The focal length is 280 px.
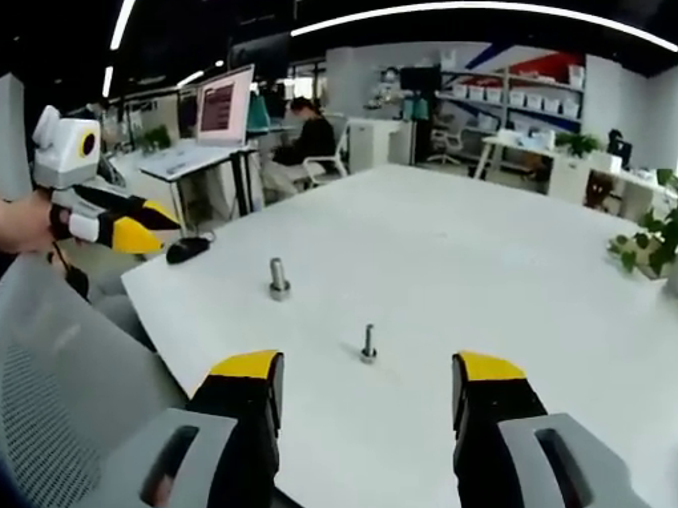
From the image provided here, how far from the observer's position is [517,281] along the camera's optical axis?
44.4cm

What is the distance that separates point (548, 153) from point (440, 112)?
10.509 feet

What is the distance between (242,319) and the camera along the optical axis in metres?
0.399

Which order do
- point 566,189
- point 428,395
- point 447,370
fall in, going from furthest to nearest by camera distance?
point 566,189
point 447,370
point 428,395

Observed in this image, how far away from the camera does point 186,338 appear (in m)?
0.359

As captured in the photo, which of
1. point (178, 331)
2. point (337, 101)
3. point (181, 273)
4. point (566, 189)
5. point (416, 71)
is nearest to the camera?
point (178, 331)

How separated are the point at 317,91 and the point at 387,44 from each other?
198.0cm

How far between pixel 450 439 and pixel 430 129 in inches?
176.63

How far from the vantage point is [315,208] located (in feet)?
2.554

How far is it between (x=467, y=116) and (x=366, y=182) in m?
4.797

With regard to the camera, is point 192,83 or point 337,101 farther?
point 337,101

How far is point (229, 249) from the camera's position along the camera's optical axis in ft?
1.924

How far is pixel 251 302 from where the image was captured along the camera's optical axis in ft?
1.429

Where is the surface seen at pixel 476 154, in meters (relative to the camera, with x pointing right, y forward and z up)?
(2.518, 4.503, 1.796)

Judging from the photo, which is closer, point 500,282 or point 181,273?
point 500,282

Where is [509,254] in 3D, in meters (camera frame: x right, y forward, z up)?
(0.364, 0.526, -0.007)

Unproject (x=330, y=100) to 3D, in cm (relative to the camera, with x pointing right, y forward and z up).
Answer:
(-23.9, 577.3, 350.0)

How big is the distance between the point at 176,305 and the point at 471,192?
0.922m

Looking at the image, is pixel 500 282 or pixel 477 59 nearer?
pixel 500 282

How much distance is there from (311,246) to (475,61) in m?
5.556

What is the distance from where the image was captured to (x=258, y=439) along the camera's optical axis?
0.070m

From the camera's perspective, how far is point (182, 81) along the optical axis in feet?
13.447

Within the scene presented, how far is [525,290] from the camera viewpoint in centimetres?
41.8
